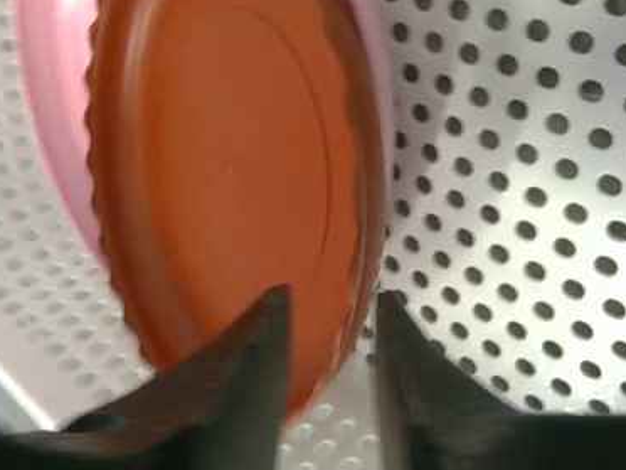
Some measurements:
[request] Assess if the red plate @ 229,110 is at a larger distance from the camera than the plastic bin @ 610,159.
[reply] Yes.
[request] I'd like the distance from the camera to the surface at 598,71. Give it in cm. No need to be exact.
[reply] About 16 cm.
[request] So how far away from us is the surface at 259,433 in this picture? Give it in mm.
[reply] Somewhere near 111 mm.
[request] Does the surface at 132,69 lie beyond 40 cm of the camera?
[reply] No.
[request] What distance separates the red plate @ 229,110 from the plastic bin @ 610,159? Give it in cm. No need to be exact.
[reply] Roughly 12 cm in a straight line.
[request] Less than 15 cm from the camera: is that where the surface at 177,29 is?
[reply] No.
